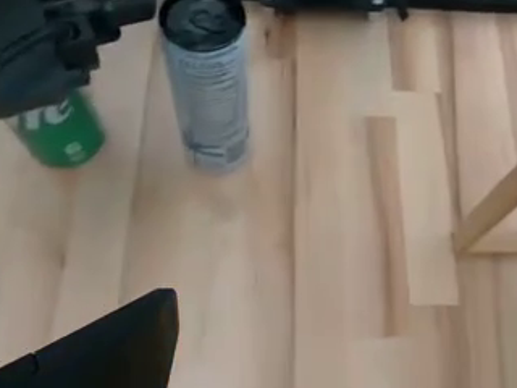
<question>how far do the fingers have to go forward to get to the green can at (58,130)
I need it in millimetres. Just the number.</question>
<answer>294</answer>
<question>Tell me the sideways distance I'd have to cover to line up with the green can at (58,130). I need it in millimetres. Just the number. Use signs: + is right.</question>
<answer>-197</answer>
